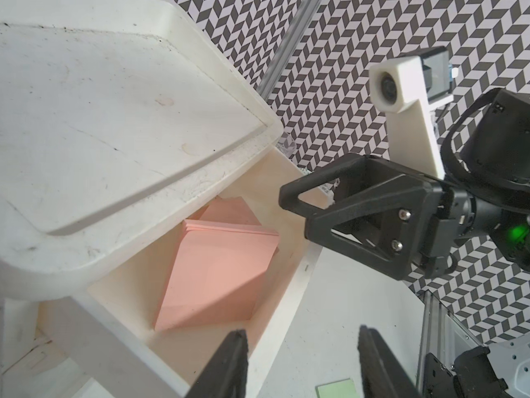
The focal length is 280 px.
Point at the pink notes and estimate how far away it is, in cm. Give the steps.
Position in the image: (219, 267)
Opposite edges: (202, 325), (241, 198)
Apparent size = √((241 − 202)² + (325 − 198)²) = 133 px
Actual size ≈ 12.5 cm
Distance from the camera = focal length × actual size ÷ apparent size = 280 × 12.5 ÷ 133 = 26.3 cm
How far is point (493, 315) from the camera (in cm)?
72.5
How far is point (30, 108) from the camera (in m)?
0.163
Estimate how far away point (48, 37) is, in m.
0.212
